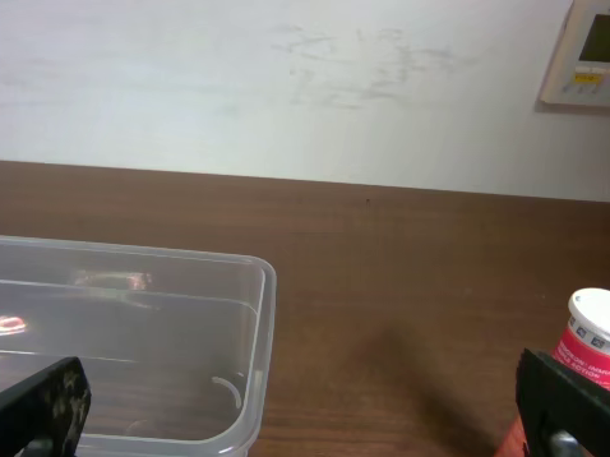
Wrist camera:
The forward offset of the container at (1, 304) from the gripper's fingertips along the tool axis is 16.6 centimeters.
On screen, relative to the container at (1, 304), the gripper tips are lower.
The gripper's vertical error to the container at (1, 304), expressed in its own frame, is 9.7 centimeters down.
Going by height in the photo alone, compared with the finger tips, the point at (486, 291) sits higher.
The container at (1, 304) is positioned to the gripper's left.
